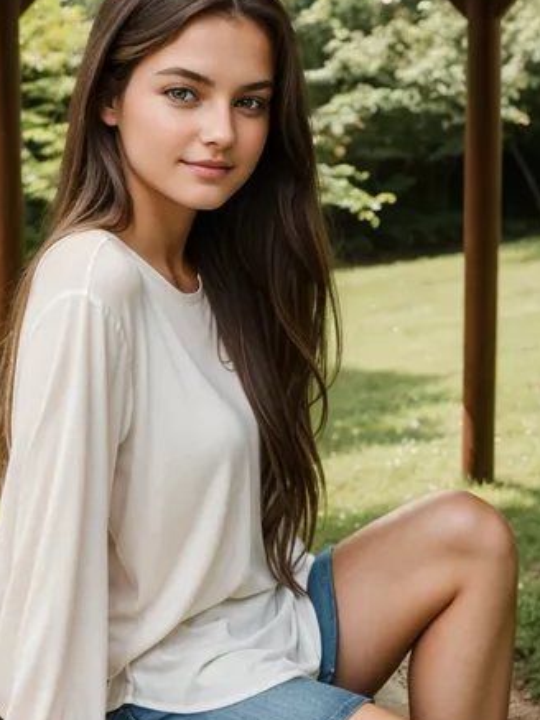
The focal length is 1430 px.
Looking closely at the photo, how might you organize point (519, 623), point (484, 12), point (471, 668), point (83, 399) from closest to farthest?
1. point (83, 399)
2. point (471, 668)
3. point (519, 623)
4. point (484, 12)

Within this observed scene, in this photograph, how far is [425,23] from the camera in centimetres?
1470

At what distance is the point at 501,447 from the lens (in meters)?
7.88

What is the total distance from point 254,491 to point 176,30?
0.70 meters

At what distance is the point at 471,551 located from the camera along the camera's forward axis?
7.49ft

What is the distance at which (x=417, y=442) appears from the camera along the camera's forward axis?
26.7 ft

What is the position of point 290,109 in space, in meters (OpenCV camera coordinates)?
(0.03, -0.39, 2.24)

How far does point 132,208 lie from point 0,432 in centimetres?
41

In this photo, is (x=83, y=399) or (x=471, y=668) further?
(x=471, y=668)

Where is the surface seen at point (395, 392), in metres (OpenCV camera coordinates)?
(0.86, 0.22, 9.79)

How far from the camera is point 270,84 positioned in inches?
84.8

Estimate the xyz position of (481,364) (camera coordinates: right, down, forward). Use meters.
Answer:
(0.91, 0.02, 6.20)

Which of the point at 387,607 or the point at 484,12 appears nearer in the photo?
the point at 387,607

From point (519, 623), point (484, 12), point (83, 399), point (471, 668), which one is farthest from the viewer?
point (484, 12)

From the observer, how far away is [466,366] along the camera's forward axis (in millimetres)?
6234

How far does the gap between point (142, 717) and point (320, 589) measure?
1.32ft

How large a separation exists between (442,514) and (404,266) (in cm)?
1256

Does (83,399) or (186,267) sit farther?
(186,267)

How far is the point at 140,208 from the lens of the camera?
218cm

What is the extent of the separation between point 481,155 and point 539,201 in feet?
33.2

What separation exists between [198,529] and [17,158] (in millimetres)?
3946

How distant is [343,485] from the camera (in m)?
7.05

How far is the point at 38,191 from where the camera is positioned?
35.7 feet
